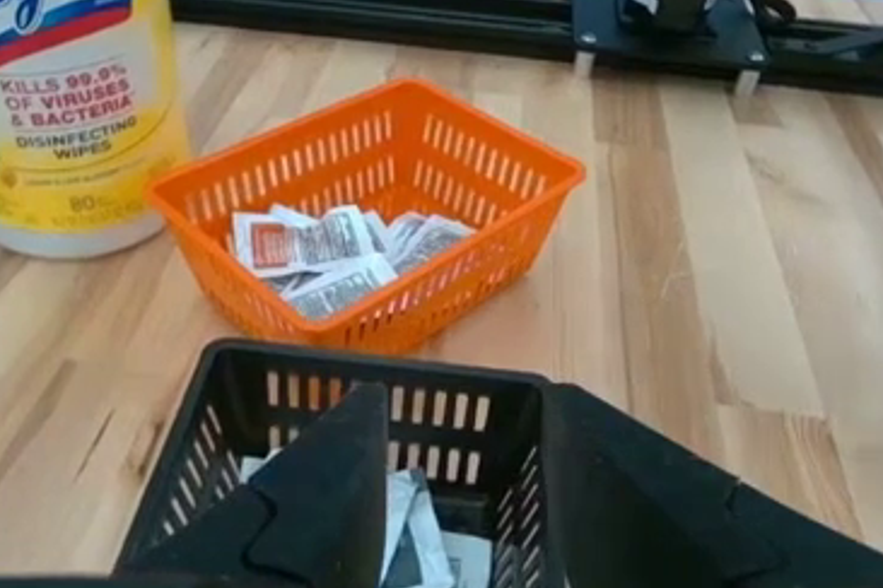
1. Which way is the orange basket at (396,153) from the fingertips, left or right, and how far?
Left: 0.012 m.
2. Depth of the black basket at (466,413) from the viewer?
0.260 m.
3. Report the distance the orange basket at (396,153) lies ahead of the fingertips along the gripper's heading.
0.312 m.
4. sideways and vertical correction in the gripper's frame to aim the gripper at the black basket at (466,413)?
Right: 0.012 m and down: 0.072 m.
